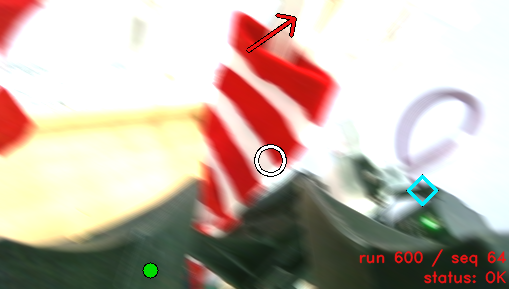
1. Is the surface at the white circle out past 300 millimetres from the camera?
no
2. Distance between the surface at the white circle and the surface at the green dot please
91 millimetres
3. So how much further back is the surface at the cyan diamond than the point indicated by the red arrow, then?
98 millimetres
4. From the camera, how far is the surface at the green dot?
75 millimetres
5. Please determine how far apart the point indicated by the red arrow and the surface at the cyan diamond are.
183 millimetres
